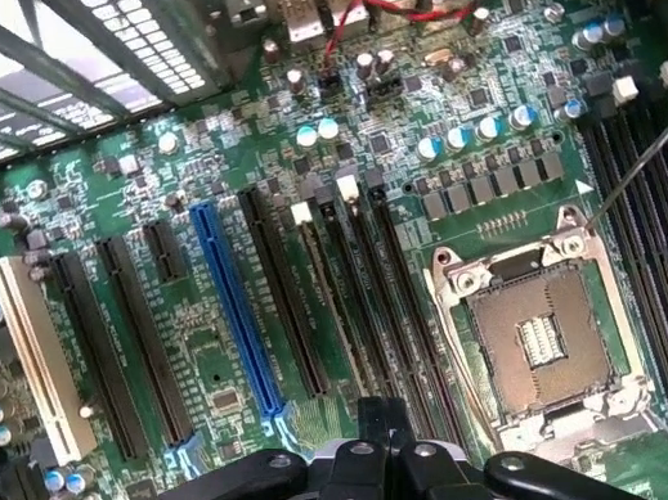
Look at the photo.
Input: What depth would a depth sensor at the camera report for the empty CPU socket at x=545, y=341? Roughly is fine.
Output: 21 cm.
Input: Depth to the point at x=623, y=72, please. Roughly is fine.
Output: 21 cm.
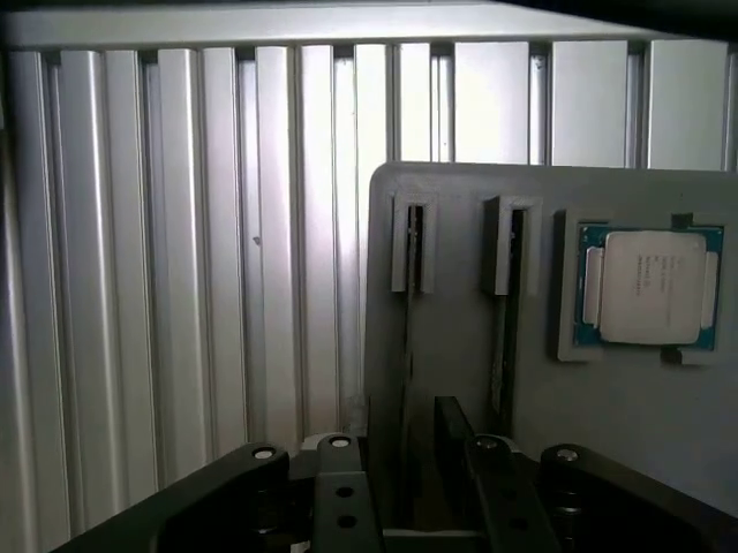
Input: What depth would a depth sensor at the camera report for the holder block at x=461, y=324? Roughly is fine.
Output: 18 cm.
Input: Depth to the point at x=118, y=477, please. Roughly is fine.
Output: 20 cm.
